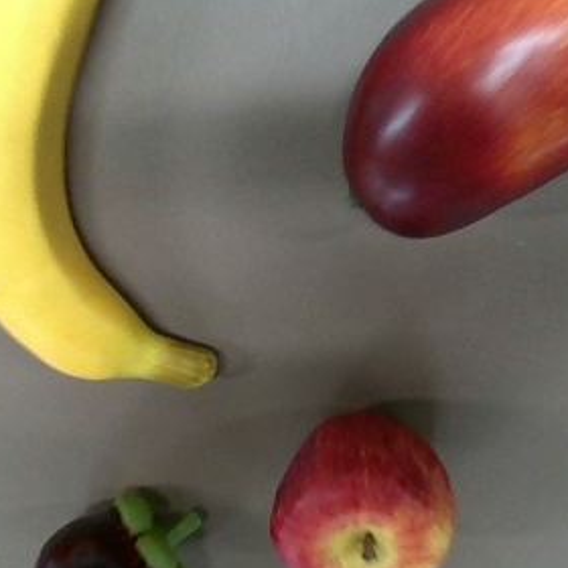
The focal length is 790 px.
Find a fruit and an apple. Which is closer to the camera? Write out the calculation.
Fruit: at (536, 57), depth ≈ 21.1 cm
Apple: at (362, 520), depth ≈ 28.7 cm
Comparison: 21.1 < 28.7
Answer: fruit
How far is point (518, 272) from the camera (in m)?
0.30
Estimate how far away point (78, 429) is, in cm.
34.9
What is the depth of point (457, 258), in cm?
29.9
